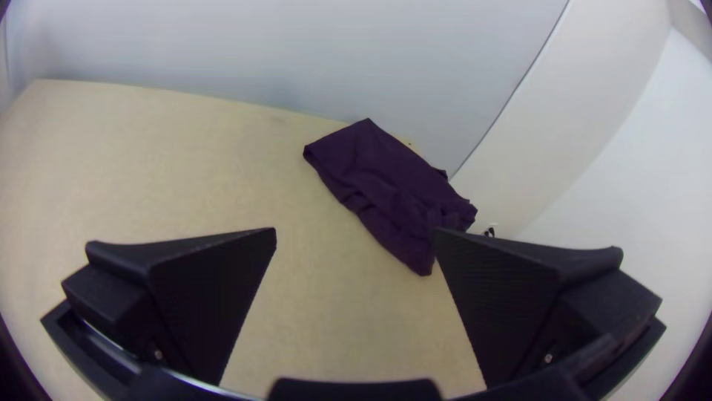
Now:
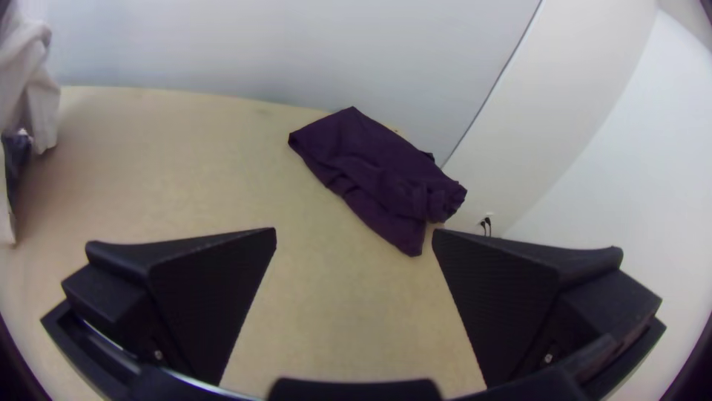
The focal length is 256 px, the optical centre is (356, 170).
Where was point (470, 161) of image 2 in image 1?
[479, 171]
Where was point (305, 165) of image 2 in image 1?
[319, 179]
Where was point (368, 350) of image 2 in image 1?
[376, 366]
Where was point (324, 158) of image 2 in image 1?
[339, 174]
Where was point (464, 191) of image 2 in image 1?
[475, 210]
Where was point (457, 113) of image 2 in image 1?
[470, 125]
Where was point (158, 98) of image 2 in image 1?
[168, 101]
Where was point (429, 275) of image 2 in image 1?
[437, 292]
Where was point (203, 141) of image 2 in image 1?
[216, 150]
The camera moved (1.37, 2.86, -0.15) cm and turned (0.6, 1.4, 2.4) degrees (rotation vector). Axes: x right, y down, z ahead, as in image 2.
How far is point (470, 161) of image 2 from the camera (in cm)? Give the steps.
In image 1: (479, 171)
Lens distortion: too large to triangulate
Depth by eye ≈ 84.7 cm
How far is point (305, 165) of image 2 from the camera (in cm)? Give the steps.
In image 1: (319, 179)
Lens distortion: small
With the camera's turn undone = (319, 179) rotated by (-0.6, -1.4, -2.4) degrees = (313, 183)
Parallax in y = 183 - 165 = 18 px
Pixels from centre = 183 - 170 = 13 px
Depth = (focal length · move down - pixels from centre · move ahead) / parallax = (256 · 2.86 - 13 · (-0.15)) / 18 = (732.16 - (-1.95)) / 18 = 734.11 / 18 = 40.8 cm
